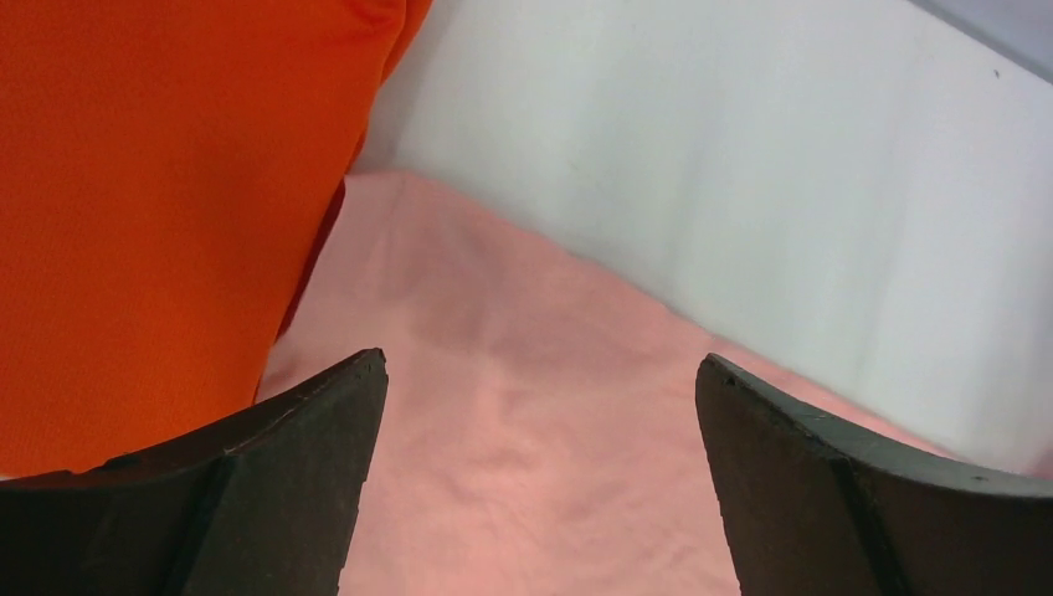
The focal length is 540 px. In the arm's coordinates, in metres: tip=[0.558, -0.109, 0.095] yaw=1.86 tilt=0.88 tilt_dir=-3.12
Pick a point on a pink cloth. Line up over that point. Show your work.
Pink cloth: pixel (523, 422)
Going straight down, the gripper lands at: (484, 341)
Error right in the picture ≈ 0.016 m
Error up in the picture ≈ -0.033 m
Picture right, in the arm's axes = (cos(yaw), sin(yaw)) = (cos(1.86), sin(1.86)) = (-0.285, 0.958)
Picture up, in the arm's axes = (-sin(yaw), cos(yaw)) = (-0.958, -0.285)
Move = error right × picture right + error up × picture up = 0.016 × (-0.285, 0.958) + (-0.033) × (-0.958, -0.285) = (0.027, 0.025) m
Goal = tip + move = (0.558, -0.109) + (0.027, 0.025) = (0.585, -0.084) m
Length of the move = √(0.027² + 0.025²) = 0.037 m
Lined up before moving (within 0.02 m)? 0.037 ≥ 0.02, so no
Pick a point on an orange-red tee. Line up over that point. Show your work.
Orange-red tee: pixel (149, 211)
Going straight down, the gripper lands at: (484, 341)
Error right in the picture ≈ -0.101 m
Error up in the picture ≈ 0.043 m
Picture right, in the arm's axes = (cos(yaw), sin(yaw)) = (cos(1.86), sin(1.86)) = (-0.285, 0.958)
Picture up, in the arm's axes = (-sin(yaw), cos(yaw)) = (-0.958, -0.285)
Move = error right × picture right + error up × picture up = -0.101 × (-0.285, 0.958) + 0.043 × (-0.958, -0.285) = (-0.012, -0.109) m
Goal = tip + move = (0.558, -0.109) + (-0.012, -0.109) = (0.546, -0.218) m
Length of the move = √((-0.012)² + (-0.109)²) = 0.110 m
Lined up before moving (within 0.02 m)? 0.110 ≥ 0.02, so no
